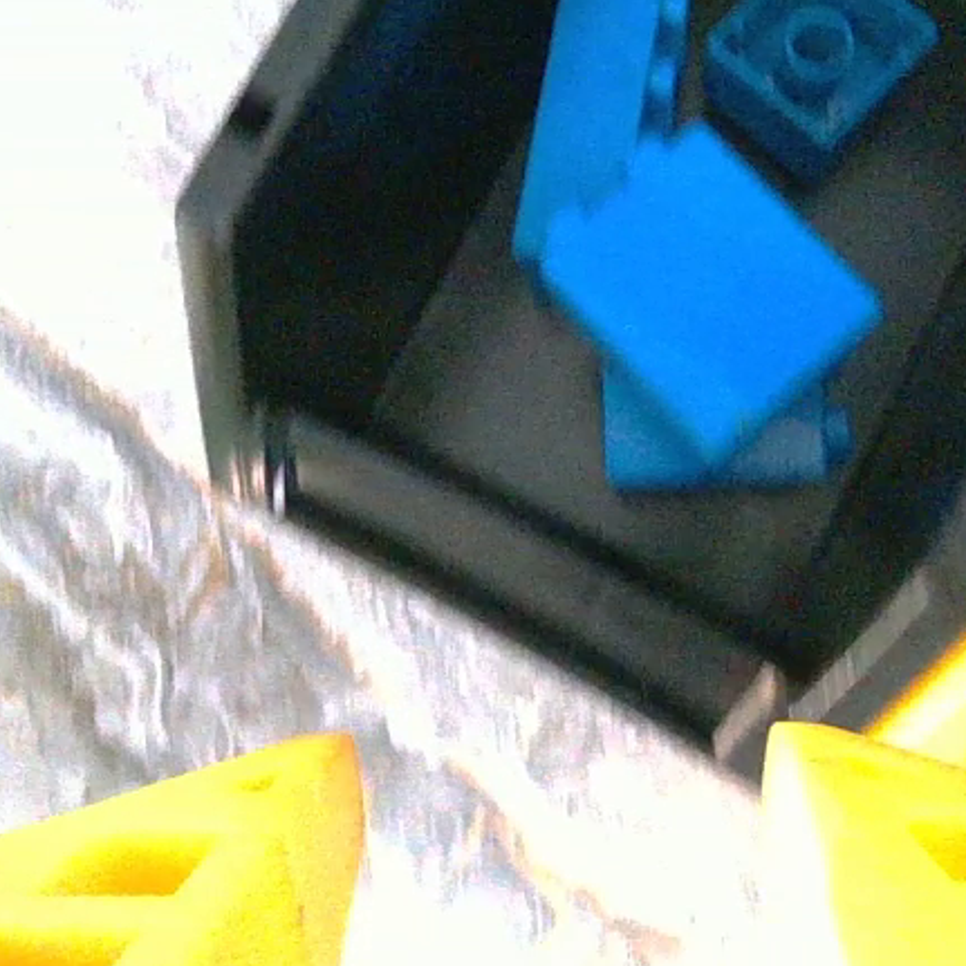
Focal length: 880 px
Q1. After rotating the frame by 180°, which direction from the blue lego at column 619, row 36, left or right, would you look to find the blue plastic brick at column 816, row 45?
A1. Left.

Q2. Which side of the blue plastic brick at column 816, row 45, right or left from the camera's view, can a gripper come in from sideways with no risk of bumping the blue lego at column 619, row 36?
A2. Right.

